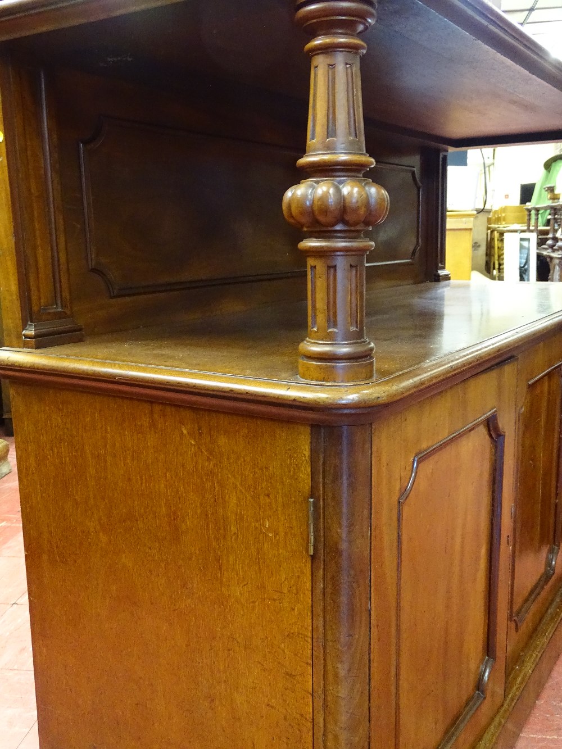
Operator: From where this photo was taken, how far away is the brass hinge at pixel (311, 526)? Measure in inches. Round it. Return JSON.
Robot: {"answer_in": 53}
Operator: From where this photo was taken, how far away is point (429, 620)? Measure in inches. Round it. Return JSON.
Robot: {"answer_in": 62}
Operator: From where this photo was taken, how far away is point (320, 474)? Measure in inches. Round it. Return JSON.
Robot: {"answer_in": 53}
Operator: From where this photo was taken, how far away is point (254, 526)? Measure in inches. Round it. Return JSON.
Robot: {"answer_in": 56}
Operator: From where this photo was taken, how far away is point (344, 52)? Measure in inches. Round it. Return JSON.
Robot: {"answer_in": 49}
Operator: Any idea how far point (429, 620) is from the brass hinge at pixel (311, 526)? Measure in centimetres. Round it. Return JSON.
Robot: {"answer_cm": 32}
